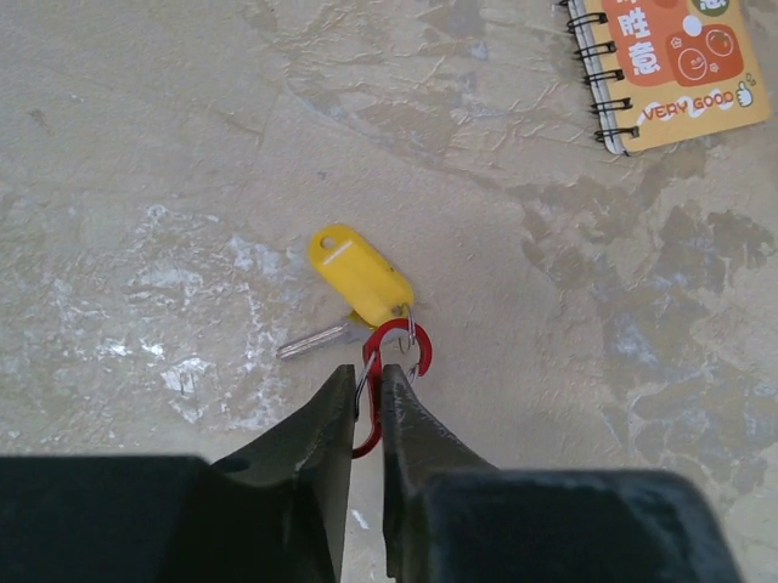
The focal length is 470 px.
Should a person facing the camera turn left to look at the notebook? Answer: Yes.
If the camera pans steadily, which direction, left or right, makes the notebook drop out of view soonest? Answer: Left.
